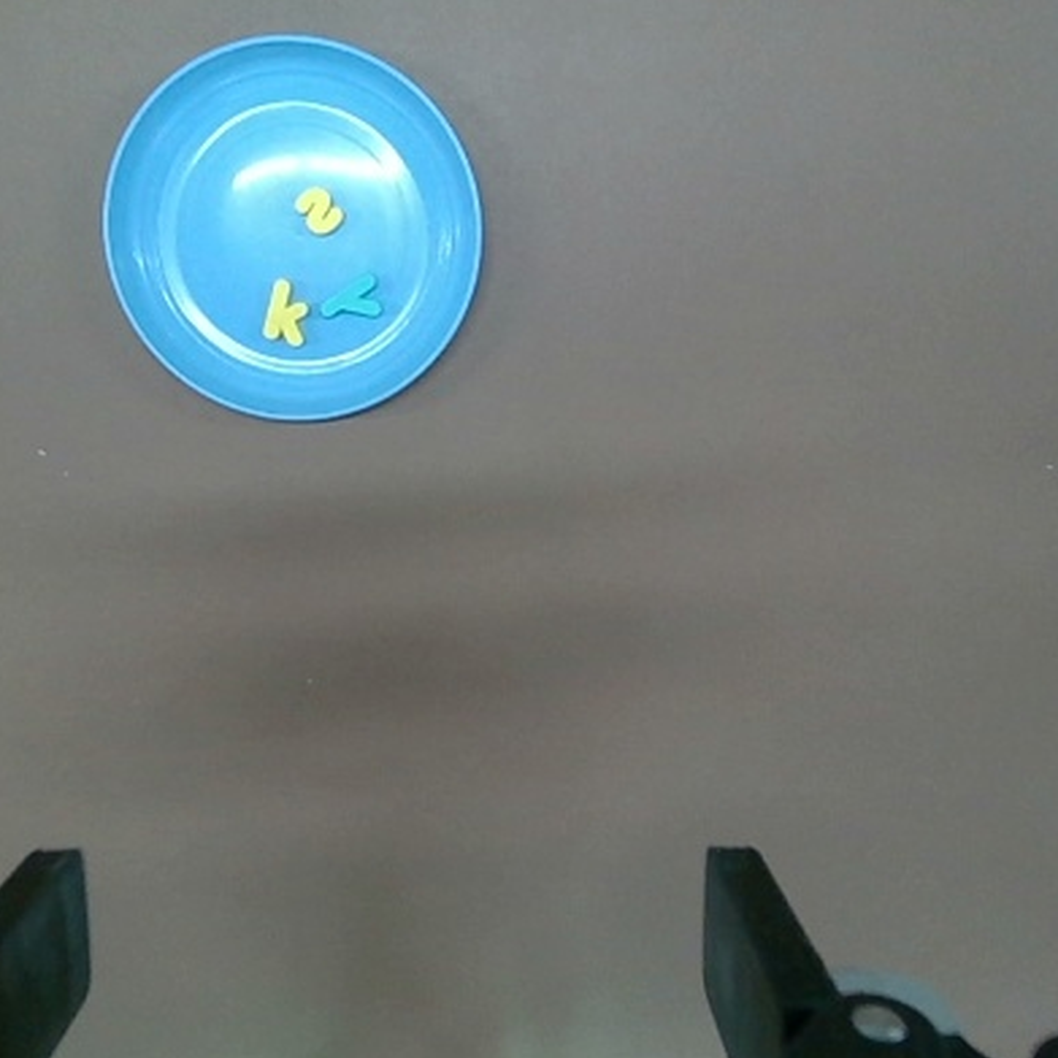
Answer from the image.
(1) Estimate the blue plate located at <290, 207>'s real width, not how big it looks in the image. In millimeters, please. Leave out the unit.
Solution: 195
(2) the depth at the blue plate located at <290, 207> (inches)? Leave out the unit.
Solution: 22.2
